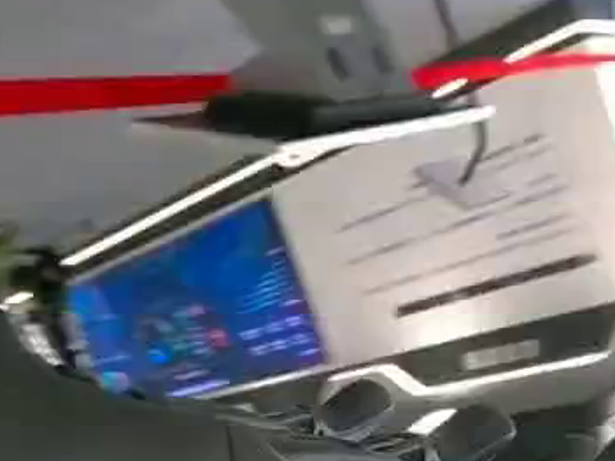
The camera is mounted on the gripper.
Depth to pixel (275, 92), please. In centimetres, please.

I'd estimate 114.2 centimetres.

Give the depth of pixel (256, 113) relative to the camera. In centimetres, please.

Maybe 109.6 centimetres.

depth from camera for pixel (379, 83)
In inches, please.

45.6 inches or so.

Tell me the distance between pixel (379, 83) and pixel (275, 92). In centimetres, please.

Close to 15.4 centimetres.

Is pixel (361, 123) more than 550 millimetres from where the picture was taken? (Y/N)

Y

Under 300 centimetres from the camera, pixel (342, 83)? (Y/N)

Y

